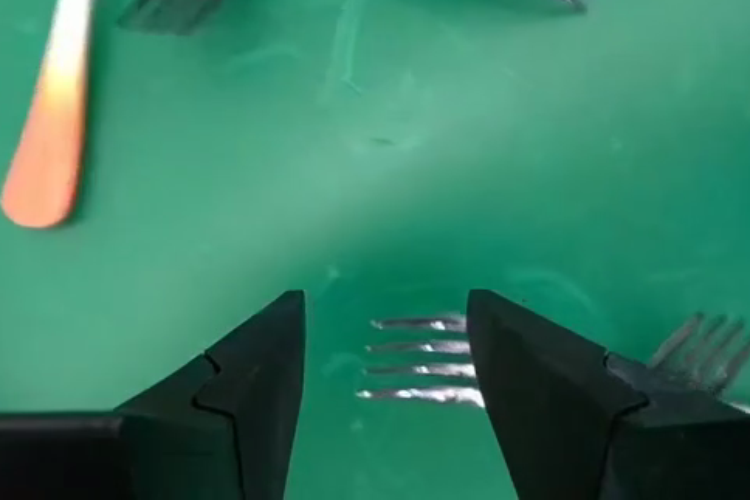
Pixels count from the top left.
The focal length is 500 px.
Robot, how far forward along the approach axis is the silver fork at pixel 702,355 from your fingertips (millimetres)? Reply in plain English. Along where the gripper points, the separation between its tips and the silver fork at pixel 702,355 is 29 mm.
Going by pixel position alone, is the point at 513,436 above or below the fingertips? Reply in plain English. In the image, the point at 513,436 is below the fingertips.
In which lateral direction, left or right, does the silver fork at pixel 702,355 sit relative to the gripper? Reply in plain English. From the hand's current position, the silver fork at pixel 702,355 is to the right.
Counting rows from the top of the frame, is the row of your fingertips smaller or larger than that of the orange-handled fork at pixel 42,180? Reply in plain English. The row number is larger for the fingertips.
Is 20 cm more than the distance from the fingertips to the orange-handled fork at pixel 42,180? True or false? true
